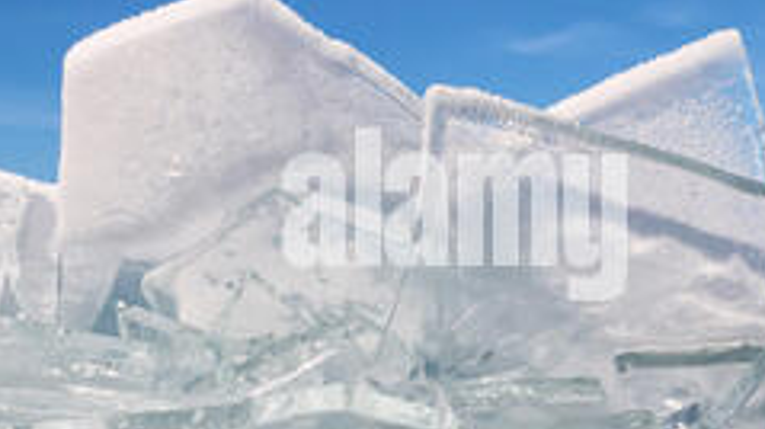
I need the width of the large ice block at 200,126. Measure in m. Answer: 0.69
